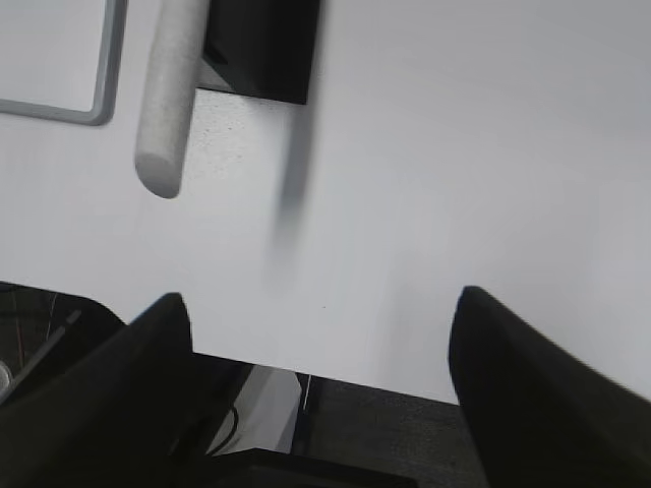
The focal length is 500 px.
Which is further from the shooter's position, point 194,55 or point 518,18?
point 518,18

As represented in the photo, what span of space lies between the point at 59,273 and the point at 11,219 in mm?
52

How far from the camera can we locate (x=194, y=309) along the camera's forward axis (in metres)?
0.351

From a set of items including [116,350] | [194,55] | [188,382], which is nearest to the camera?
[116,350]

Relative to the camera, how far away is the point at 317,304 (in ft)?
1.132

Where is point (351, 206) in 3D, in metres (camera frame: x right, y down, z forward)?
(0.016, -0.013, 0.342)

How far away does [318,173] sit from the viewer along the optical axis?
0.343 metres

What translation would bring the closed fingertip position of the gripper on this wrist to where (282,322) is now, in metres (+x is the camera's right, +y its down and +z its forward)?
(-0.030, 0.042, 0.226)

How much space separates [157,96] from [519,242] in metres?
0.247

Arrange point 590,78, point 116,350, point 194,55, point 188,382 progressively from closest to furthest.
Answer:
point 116,350, point 188,382, point 194,55, point 590,78

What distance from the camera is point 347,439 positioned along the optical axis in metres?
1.066

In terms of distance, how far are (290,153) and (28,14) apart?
0.205m

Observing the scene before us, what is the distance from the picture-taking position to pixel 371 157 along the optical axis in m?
0.340

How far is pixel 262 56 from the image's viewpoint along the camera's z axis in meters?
0.324

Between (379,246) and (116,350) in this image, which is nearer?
(116,350)

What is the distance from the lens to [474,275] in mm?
338

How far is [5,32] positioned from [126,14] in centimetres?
8.5

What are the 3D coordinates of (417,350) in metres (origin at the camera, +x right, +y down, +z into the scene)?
(0.062, 0.085, 0.342)

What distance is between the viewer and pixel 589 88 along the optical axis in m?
0.330

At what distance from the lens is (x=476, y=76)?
0.334 m

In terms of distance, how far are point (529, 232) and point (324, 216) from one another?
0.137 metres

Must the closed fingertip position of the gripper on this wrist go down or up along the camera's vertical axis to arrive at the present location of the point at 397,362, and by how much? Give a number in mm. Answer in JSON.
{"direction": "down", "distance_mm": 69}

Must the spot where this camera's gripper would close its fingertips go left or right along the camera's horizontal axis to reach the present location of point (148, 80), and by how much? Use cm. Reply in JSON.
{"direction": "left", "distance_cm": 7.1}

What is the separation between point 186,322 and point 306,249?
231mm

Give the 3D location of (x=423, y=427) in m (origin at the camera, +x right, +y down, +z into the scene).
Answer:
(0.202, 0.426, 1.057)

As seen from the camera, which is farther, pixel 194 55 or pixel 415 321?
pixel 415 321

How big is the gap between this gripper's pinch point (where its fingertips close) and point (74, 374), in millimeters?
56
